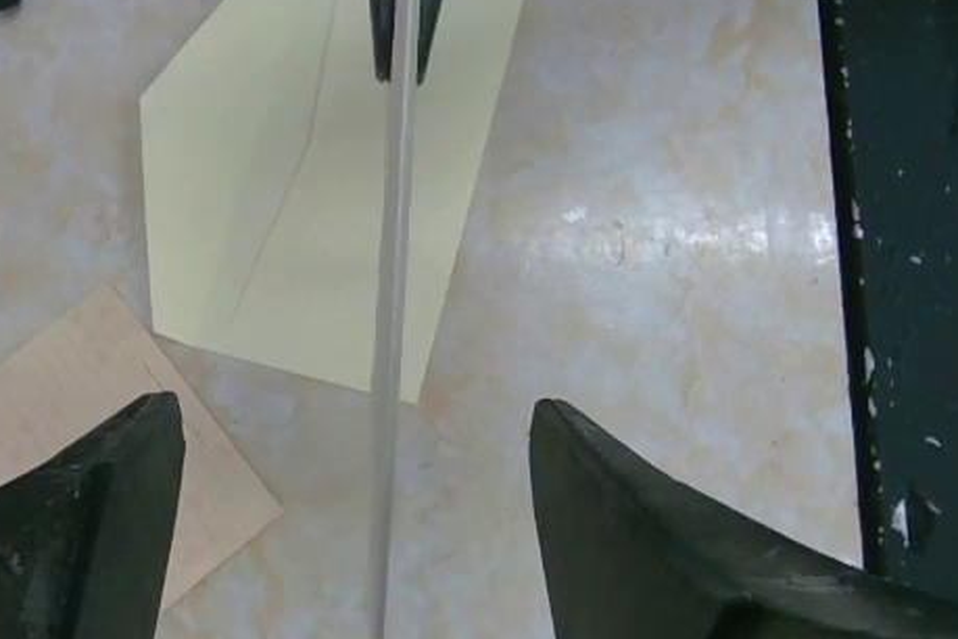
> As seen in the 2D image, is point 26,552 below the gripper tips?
yes
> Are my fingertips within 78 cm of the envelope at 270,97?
yes
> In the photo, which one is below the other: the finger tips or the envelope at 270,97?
the finger tips
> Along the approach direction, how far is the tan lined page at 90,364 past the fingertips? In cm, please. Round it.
17 cm
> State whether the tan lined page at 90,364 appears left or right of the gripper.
left
